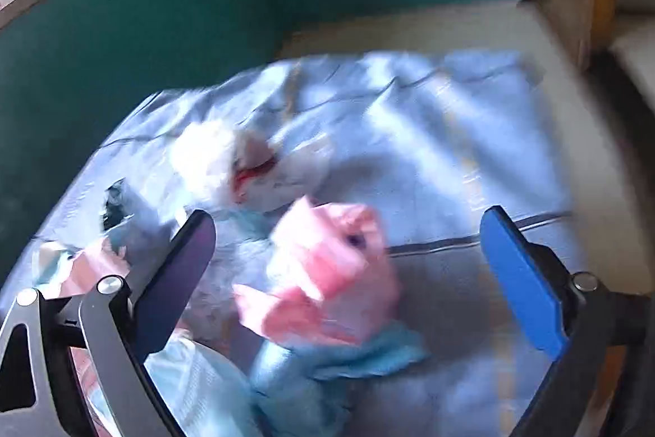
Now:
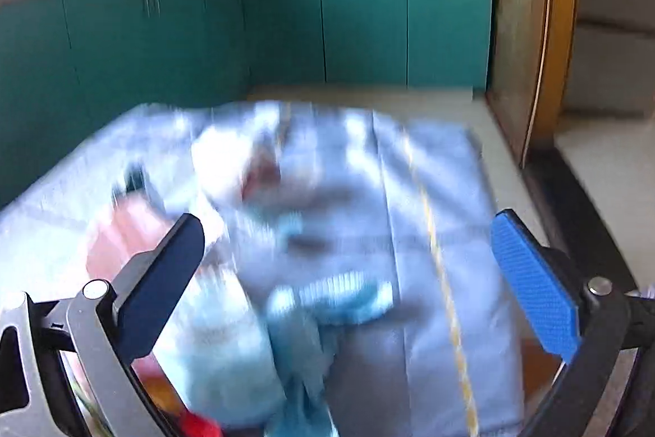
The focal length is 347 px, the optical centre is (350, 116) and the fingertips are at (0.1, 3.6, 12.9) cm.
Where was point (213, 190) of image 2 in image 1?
[202, 195]
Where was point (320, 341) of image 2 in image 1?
[323, 409]
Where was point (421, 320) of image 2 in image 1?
[458, 366]
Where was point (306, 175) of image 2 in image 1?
[315, 153]
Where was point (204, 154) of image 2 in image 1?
[186, 157]
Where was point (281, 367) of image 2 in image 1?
out of view
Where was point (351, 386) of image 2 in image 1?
out of view
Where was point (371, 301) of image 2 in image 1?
[392, 351]
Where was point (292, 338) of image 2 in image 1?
[286, 410]
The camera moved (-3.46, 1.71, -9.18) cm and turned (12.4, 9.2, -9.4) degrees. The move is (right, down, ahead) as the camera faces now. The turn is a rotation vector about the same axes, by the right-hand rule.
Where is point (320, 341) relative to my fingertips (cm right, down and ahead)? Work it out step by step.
Same point in image 1: (323, 409)
Lens distortion: too large to triangulate
Estimated depth ≈ 17.4 cm
Right of the camera ≈ -1.7 cm
Down from the camera ≈ 13.4 cm
Offset = (right, down, depth) - fingertips = (-1.7, 13.4, 17.4) - (0.1, 3.6, 12.9) = (-1.8, 9.8, 4.5) cm
Between the fingers? no
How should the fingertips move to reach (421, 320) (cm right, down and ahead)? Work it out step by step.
Same point in image 1: (458, 366)
Lens distortion: too large to triangulate
Estimated depth ≈ 20.0 cm
Right of the camera ≈ 4.8 cm
Down from the camera ≈ 13.7 cm
Offset = (right, down, depth) - fingertips = (4.8, 13.7, 20.0) - (0.1, 3.6, 12.9) = (4.7, 10.1, 7.1) cm
Between the fingers? no
